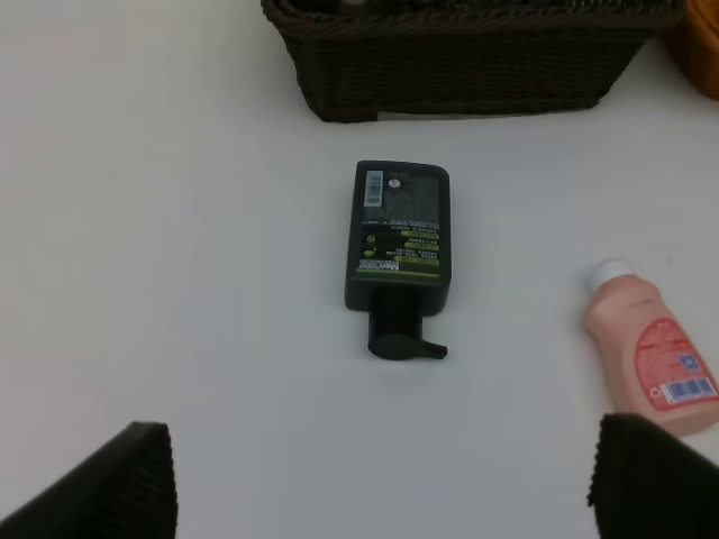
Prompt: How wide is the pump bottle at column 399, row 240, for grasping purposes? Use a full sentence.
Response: For the pump bottle at column 399, row 240, the width is 0.063 metres.

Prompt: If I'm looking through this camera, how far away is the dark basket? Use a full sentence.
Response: The range from the camera to the dark basket is 0.494 metres.

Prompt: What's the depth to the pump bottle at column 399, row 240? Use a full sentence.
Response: The picture puts the pump bottle at column 399, row 240 at a depth of 0.419 metres.

